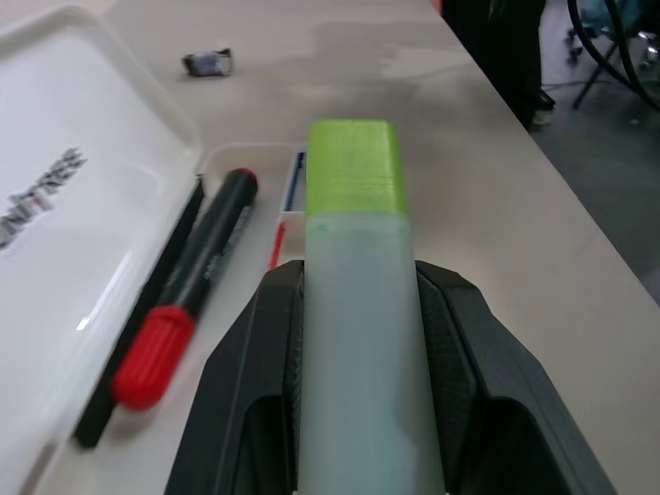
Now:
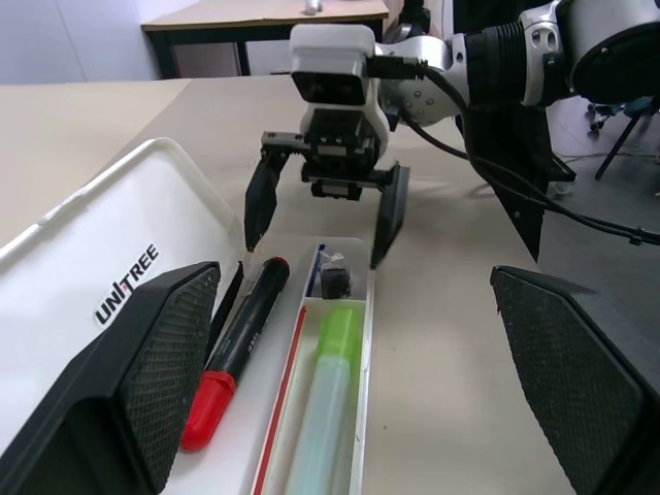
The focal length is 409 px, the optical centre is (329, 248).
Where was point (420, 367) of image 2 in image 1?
hidden
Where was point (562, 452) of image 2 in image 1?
on the gripper
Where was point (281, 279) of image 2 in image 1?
[245, 192]
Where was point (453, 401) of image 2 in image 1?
hidden
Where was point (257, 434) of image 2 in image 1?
hidden
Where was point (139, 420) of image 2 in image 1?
on the gripper
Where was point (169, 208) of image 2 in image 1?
[97, 105]
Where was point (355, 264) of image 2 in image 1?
hidden
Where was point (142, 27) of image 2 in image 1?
out of view
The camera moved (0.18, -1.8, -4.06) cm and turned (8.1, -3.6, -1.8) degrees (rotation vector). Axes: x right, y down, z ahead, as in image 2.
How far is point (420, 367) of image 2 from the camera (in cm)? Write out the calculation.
Match in image 1: hidden, so can't triangulate
Depth by eye ≈ 22.6 cm
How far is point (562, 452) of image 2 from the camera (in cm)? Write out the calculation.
Match in image 1: it moves with the camera, so can't triangulate
Depth by eye ≈ 7.2 cm
